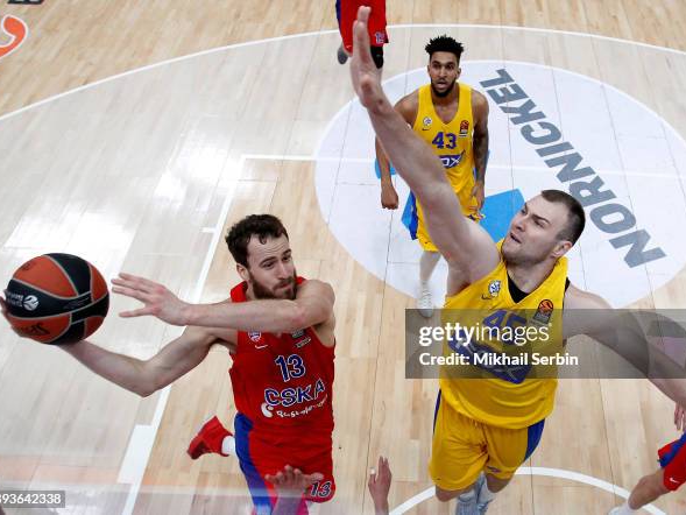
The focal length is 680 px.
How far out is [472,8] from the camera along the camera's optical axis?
8.56 m

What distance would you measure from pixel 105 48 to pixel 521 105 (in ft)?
15.9

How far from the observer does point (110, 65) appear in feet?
25.5

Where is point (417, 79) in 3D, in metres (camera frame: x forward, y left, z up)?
(7.33, -0.80, 1.90)

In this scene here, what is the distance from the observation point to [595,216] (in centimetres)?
574

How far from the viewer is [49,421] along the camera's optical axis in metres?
4.48

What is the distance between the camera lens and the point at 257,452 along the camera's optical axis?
10.9 feet

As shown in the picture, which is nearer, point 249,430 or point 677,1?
point 249,430

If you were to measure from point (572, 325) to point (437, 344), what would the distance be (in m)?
2.22

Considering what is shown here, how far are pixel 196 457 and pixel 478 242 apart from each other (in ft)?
7.86

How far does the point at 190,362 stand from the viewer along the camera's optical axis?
3.04 m

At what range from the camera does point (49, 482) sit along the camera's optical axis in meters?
4.15

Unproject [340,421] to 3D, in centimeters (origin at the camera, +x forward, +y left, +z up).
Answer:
(438, 2, -105)

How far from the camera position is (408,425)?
436cm

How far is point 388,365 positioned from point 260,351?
1.82 m

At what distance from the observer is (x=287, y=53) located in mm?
7830

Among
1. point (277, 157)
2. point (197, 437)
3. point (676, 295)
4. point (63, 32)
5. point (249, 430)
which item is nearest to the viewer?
point (249, 430)

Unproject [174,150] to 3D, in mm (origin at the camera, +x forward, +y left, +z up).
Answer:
(6586, 1626, 1026)

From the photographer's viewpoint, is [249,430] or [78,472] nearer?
[249,430]

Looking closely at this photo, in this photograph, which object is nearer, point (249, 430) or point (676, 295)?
point (249, 430)

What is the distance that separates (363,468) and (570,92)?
474cm

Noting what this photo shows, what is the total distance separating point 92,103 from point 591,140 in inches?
200

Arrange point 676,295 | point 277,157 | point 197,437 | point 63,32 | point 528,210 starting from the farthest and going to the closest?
point 63,32, point 277,157, point 676,295, point 197,437, point 528,210
